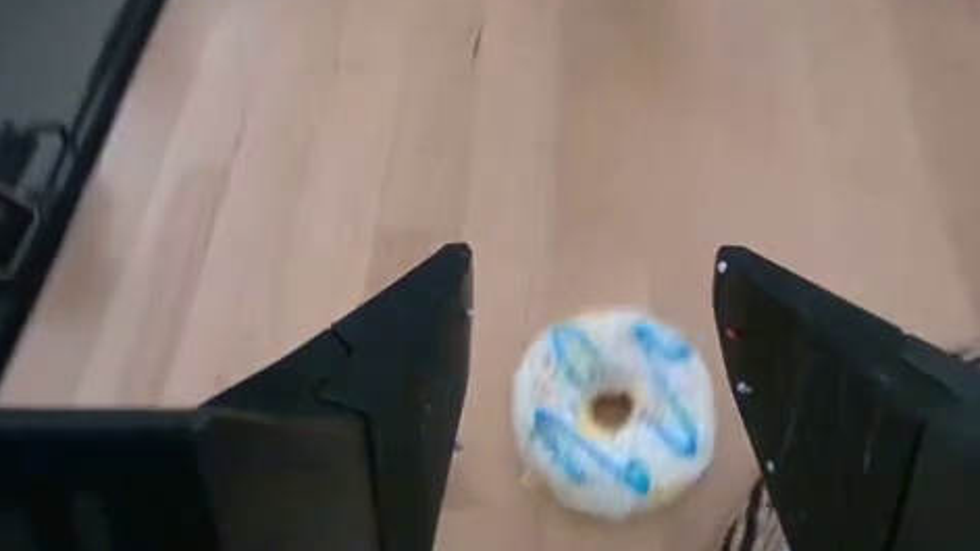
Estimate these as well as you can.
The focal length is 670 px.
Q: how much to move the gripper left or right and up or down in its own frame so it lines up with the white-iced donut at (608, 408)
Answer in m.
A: It's 0.020 m right and 0.125 m down.
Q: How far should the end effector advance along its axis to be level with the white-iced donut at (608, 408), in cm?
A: About 12.5 cm along the axis.
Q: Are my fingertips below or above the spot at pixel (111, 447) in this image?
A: In the image, the fingertips are above the spot at pixel (111, 447).
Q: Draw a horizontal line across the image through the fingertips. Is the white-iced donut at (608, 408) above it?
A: No.
